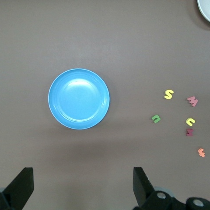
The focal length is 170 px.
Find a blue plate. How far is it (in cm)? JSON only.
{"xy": [79, 99], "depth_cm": 56.3}
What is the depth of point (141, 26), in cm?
54.1
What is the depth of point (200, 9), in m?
0.518
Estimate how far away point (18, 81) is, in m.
0.561
